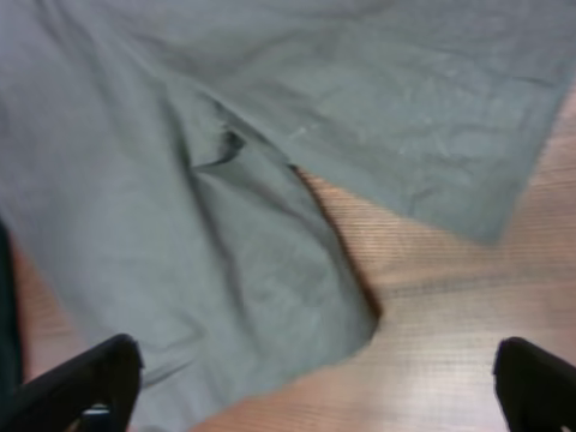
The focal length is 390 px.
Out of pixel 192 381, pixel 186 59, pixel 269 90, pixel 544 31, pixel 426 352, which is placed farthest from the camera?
pixel 192 381

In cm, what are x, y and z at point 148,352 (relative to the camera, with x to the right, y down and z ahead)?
(-12.9, 12.7, 37.2)

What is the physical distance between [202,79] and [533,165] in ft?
0.81

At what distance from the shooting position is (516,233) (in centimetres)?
23.0

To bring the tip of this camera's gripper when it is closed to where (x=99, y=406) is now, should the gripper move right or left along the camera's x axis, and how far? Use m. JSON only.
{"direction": "left", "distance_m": 0.046}

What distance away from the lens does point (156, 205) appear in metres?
0.35

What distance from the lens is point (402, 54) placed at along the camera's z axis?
24.7 centimetres

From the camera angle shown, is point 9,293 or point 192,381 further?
point 9,293

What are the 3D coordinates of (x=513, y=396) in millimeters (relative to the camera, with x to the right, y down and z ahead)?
(50, 41, 83)

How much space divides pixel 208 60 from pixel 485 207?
9.19 inches

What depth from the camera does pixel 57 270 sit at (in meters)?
0.42

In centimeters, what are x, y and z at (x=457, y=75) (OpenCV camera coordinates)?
(10.6, -8.8, 23.4)

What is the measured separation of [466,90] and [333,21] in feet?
0.34

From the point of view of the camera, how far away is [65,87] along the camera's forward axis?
15.20 inches

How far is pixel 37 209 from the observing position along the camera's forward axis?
0.43 metres

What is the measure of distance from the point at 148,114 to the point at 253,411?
10.66 inches

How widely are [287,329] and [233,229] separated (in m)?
0.09

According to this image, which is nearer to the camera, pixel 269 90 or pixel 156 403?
pixel 269 90

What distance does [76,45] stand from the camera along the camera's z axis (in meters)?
0.37

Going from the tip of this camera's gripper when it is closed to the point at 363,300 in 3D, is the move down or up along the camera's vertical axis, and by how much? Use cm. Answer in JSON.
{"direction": "down", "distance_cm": 2.6}

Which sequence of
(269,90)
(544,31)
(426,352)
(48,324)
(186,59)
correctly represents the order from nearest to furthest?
1. (544,31)
2. (426,352)
3. (269,90)
4. (186,59)
5. (48,324)

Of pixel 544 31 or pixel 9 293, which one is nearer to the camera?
pixel 544 31

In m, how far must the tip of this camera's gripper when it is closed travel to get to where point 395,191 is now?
0.18

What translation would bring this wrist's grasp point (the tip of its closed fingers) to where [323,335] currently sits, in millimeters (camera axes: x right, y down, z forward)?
(20, 56, 198)

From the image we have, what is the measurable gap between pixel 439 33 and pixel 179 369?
0.34 metres

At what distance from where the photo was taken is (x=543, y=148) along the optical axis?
0.22 meters

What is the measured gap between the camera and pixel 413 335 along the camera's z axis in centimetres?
26.6
